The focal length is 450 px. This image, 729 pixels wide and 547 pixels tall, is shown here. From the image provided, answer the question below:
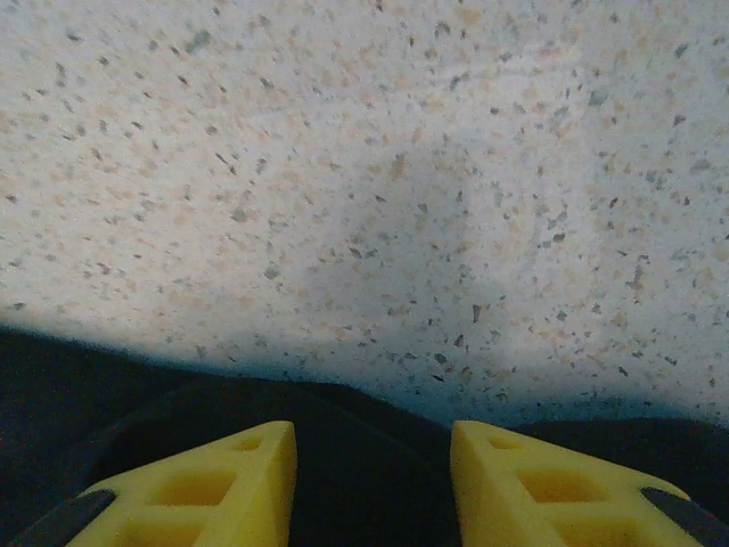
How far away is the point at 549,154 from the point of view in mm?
108

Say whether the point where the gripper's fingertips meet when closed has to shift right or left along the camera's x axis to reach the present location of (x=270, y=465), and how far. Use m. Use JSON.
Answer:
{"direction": "left", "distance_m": 0.017}

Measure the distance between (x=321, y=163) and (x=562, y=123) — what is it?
5.9 cm

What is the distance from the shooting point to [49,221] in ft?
0.405

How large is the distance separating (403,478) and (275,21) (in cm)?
11.5

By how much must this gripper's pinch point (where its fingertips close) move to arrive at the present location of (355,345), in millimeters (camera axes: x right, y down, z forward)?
(-4, -16, 29)

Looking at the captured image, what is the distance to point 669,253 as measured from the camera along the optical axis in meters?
0.109

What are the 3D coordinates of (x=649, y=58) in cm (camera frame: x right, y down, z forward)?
(6.6, -5.1, 10.2)

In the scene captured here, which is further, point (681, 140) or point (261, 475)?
point (681, 140)

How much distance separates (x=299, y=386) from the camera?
0.397ft

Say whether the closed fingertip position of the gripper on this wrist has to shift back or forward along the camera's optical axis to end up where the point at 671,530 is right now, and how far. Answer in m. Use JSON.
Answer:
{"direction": "back", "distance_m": 0.039}

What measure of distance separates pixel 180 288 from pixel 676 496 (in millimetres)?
116

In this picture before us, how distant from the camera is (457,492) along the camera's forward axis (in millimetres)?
89

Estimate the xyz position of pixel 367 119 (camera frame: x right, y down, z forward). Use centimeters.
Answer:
(0.0, -3.9, 11.0)

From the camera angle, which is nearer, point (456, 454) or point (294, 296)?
point (456, 454)

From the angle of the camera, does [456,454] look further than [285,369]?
No

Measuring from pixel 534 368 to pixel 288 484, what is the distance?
0.227 feet

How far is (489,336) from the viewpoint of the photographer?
0.386ft

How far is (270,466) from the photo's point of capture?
0.075 meters

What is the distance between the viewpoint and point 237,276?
0.121 meters

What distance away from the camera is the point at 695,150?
0.343 feet

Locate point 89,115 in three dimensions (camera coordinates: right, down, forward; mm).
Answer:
(-73, -43, 117)

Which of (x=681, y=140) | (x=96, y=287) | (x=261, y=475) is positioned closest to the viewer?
(x=261, y=475)

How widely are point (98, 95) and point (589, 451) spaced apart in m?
0.151

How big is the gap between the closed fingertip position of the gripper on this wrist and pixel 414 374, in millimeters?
32

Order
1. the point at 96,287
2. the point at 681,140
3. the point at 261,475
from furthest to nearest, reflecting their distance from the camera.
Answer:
the point at 96,287
the point at 681,140
the point at 261,475

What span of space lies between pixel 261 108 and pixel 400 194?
1.62 inches
